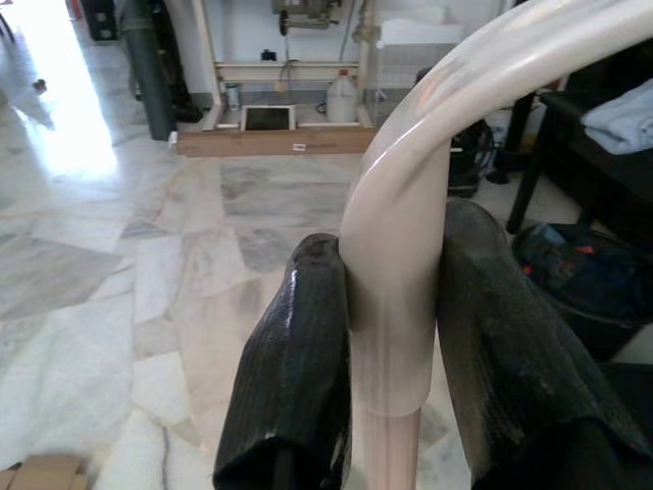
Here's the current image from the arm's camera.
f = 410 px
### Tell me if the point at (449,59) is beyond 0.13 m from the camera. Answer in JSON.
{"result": false}

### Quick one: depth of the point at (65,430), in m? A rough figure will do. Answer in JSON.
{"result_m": 0.83}

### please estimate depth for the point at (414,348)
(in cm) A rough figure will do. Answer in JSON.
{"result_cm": 10}

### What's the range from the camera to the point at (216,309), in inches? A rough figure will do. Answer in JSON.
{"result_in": 42}

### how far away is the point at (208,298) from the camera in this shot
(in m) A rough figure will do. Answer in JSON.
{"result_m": 1.11}

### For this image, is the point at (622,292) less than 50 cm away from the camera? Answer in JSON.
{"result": false}

